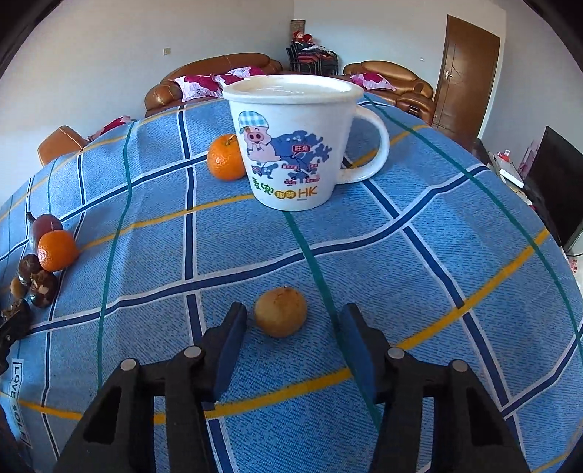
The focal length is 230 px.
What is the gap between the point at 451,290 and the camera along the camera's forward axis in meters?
0.12

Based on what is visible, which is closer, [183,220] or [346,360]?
[346,360]

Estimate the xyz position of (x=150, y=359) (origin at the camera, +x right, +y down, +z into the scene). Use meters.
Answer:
(-0.082, 0.069, 0.098)

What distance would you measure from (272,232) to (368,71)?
11.810ft

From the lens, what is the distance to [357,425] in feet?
0.25

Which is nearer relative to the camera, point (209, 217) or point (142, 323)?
point (142, 323)

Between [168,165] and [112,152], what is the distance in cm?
8.8

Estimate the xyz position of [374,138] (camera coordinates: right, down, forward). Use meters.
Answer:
(0.084, -0.101, 0.206)

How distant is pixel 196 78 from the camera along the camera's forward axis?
173.3 cm

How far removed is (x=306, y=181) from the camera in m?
0.16

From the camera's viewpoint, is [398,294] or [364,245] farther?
[364,245]

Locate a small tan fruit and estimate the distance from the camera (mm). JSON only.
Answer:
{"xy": [280, 311], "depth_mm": 104}

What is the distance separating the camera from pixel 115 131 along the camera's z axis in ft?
0.71

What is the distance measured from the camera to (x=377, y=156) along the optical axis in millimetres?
168

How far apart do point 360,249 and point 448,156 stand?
12.2 cm

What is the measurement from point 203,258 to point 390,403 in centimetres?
13.9

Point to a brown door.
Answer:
[466, 77]

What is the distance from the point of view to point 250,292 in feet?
0.43

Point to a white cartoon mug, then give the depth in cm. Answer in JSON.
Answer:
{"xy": [297, 143], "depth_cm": 13.3}

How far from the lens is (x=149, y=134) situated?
213mm
